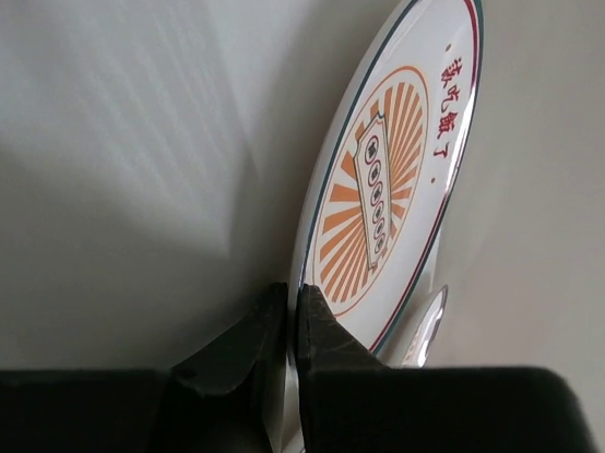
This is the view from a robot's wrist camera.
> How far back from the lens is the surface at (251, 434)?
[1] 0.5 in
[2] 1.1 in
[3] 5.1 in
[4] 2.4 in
4
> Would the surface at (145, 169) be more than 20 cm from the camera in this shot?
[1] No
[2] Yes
1
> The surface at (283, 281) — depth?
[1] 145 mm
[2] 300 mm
1
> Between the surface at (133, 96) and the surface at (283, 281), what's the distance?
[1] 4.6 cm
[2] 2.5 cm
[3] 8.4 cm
3
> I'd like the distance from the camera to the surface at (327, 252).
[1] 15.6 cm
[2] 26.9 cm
1
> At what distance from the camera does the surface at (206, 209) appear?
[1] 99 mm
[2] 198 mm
1
